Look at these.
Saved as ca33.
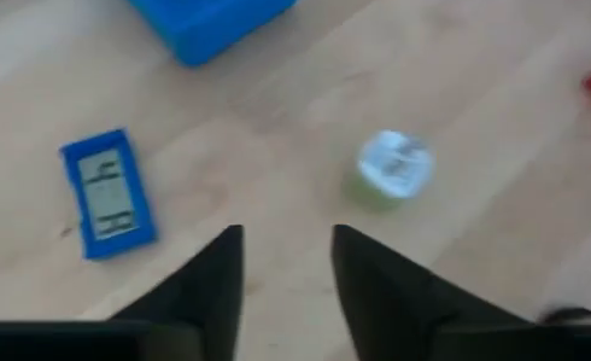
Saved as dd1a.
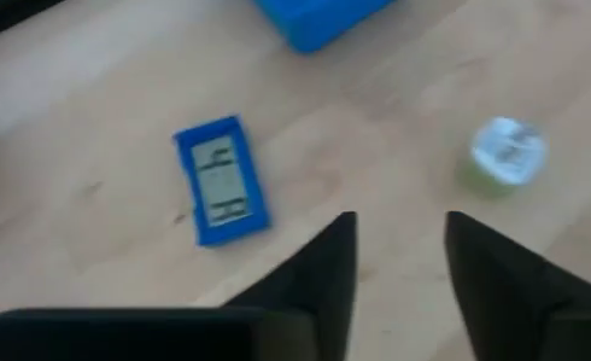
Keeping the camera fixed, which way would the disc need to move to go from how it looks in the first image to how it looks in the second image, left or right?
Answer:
Right.
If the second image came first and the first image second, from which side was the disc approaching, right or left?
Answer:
Right.
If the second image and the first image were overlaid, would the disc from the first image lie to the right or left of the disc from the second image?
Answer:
Left.
